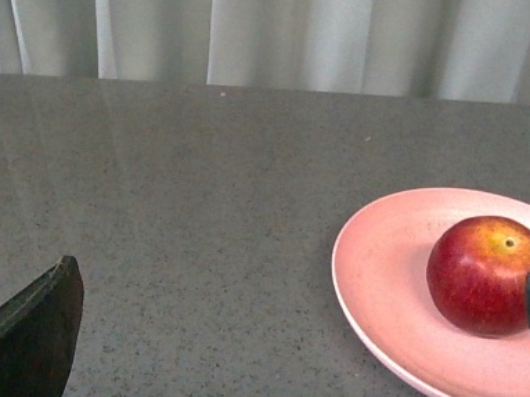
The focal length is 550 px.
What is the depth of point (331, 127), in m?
0.66
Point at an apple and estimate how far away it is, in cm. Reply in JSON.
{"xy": [480, 260], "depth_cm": 35.3}
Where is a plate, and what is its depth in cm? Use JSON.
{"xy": [395, 322], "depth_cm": 39.3}
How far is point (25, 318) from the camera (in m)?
0.08
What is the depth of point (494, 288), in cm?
34.6
